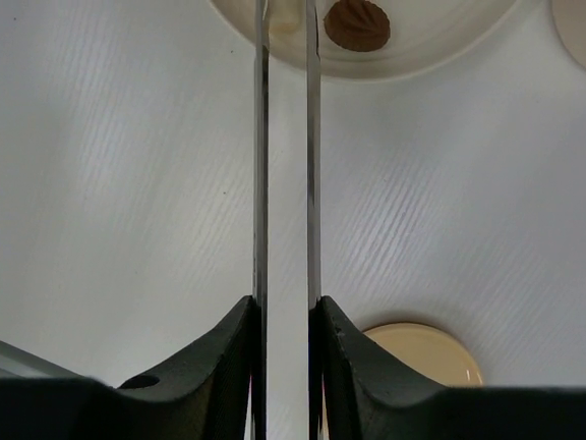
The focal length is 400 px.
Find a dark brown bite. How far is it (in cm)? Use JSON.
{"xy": [358, 25], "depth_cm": 20.5}
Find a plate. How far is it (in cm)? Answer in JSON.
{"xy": [432, 31], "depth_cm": 21.8}
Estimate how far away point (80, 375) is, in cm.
29.3
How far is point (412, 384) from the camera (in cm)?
7.2
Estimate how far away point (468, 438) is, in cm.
3.2
